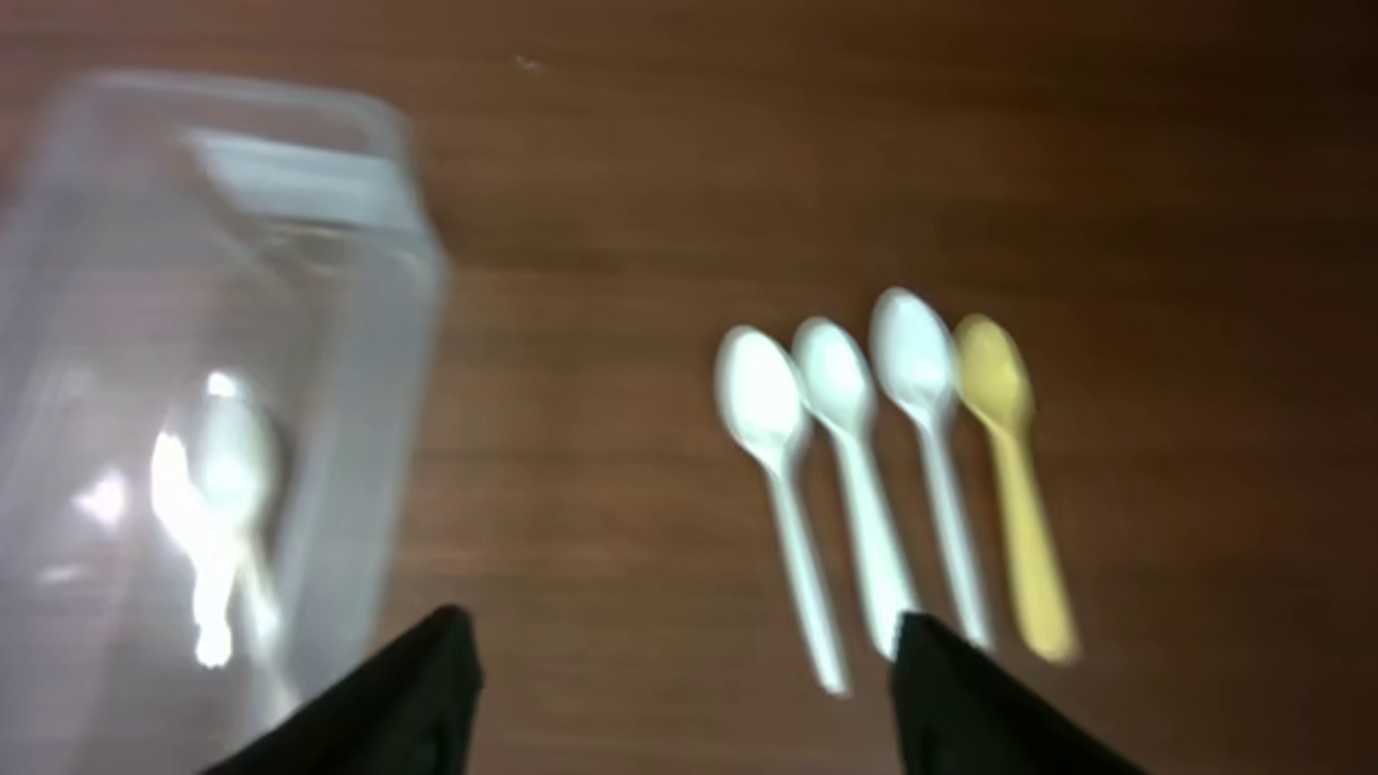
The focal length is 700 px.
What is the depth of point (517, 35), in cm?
39.7
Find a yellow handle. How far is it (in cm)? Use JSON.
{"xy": [1036, 573], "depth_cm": 32.0}
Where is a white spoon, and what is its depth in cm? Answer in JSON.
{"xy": [840, 397], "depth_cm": 33.5}
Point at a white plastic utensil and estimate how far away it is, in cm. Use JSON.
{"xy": [758, 379], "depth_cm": 33.3}
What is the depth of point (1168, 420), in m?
0.351
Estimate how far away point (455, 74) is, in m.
0.388
